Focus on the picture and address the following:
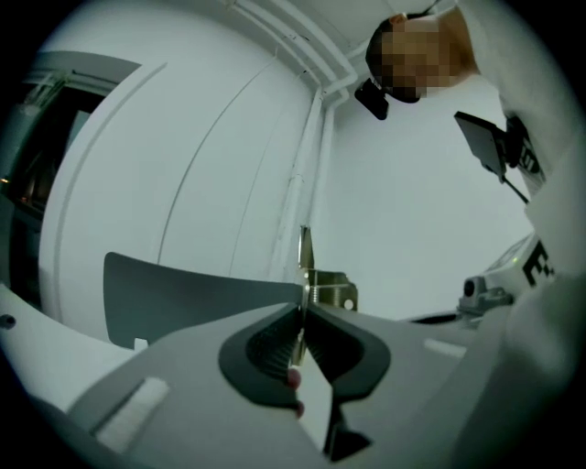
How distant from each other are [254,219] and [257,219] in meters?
0.020

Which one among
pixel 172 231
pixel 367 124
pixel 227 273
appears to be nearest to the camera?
pixel 172 231

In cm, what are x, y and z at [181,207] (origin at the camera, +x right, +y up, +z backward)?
(-45.5, 11.5, -46.6)

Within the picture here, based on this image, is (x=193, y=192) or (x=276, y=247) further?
(x=276, y=247)

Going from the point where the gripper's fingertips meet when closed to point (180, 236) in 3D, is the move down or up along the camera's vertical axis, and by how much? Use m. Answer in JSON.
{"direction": "up", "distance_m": 0.049}

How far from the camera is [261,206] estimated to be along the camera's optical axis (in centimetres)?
70.5

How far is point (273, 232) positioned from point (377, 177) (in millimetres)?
785

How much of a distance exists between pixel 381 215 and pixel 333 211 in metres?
0.321

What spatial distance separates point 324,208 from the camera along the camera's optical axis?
0.991 metres

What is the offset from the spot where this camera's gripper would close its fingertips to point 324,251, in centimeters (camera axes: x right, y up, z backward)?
(20.0, -5.4, -81.0)

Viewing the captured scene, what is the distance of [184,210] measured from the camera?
0.473m

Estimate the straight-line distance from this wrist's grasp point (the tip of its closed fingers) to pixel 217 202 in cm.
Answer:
60.3

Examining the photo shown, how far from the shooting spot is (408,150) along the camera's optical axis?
0.716 metres

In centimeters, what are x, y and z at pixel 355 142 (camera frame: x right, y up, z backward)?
(52.0, 78.6, -97.8)

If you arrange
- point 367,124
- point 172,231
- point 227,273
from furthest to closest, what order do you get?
point 367,124, point 227,273, point 172,231

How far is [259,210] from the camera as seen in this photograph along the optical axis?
69.6cm

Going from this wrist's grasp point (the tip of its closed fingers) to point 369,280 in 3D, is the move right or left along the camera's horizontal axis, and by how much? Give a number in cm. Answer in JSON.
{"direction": "right", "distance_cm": 41.9}

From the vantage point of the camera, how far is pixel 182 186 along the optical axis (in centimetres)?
46.2

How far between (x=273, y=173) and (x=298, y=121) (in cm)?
56.2

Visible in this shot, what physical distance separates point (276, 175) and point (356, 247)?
0.648 metres

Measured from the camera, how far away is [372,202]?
2.648 feet

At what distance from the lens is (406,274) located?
1.942ft

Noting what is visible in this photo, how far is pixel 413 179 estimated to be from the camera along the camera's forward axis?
67.2 centimetres

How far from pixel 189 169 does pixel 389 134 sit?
135.3cm

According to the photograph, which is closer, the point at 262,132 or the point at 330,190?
the point at 262,132

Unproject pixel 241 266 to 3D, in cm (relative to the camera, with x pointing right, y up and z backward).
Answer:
(-25.3, -14.7, -63.1)

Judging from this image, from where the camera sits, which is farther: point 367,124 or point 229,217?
point 367,124
